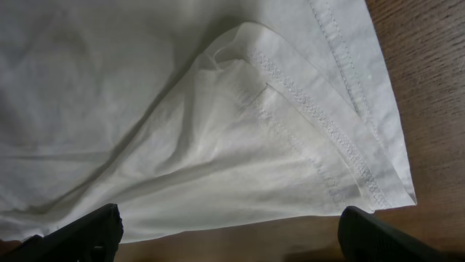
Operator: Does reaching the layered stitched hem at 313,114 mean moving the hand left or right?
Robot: right
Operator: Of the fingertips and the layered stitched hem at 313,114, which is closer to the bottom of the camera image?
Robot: the fingertips
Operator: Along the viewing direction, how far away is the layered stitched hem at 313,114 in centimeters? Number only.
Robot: 14.4
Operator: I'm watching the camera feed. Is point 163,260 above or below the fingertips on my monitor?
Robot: below
